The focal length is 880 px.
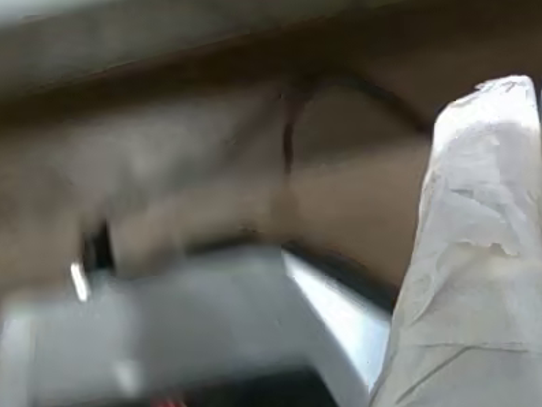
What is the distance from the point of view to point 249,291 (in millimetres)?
714

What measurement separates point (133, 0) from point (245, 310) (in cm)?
36.6

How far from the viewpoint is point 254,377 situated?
0.72m

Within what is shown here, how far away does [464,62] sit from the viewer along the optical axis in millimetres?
872

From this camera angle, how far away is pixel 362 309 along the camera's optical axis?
69.1 centimetres

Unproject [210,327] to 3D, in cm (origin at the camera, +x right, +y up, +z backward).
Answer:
(-4.3, -9.7, -72.8)

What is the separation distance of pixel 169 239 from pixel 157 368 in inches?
10.60

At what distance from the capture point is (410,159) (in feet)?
2.98

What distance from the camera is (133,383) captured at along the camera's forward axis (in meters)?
0.76

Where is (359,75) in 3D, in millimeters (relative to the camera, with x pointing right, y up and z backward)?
(94, 133, -910)

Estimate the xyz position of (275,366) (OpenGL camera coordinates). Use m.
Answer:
(0.007, -0.128, -0.715)

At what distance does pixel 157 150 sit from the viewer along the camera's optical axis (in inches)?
39.02

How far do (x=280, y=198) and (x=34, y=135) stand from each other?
0.936 feet

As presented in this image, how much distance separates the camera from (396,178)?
0.91m

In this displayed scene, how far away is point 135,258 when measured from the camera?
101.2 centimetres

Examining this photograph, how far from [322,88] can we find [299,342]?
318mm

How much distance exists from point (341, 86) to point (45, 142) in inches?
13.31

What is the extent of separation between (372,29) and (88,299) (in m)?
0.38
